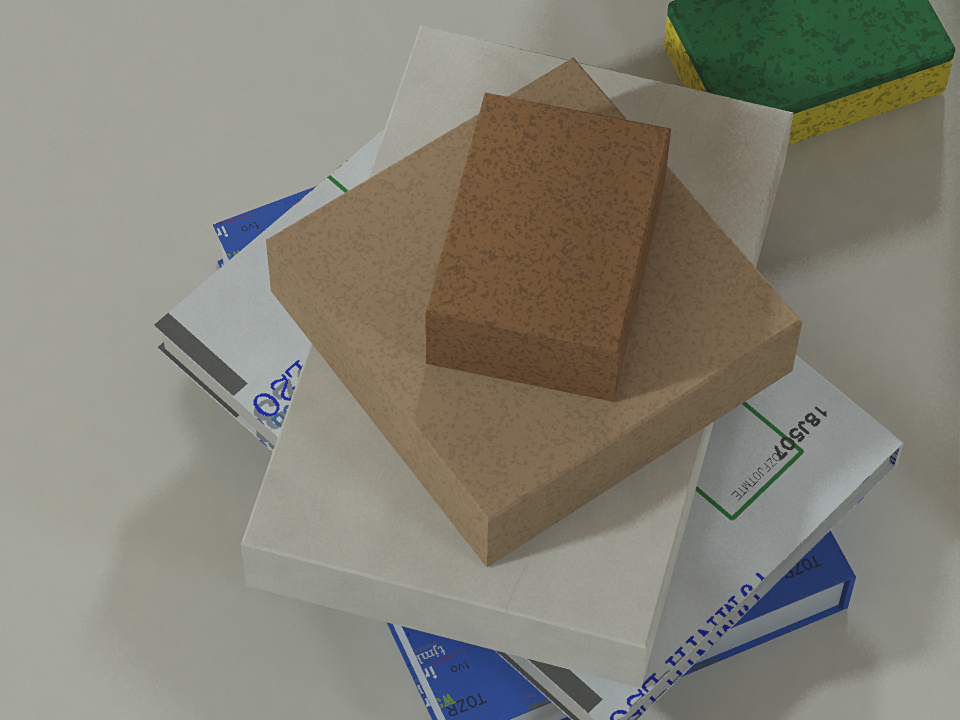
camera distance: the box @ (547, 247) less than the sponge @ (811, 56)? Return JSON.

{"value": true}

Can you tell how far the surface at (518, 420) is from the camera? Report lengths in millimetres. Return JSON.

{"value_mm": 940}

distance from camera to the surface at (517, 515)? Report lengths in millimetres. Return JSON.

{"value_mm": 935}

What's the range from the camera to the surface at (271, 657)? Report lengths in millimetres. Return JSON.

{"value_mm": 1017}

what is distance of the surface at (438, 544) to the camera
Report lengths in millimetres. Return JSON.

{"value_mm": 957}

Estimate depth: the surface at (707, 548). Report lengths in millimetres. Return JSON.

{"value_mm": 991}

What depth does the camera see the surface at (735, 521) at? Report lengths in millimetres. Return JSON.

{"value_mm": 996}

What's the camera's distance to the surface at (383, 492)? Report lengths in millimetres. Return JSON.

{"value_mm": 965}

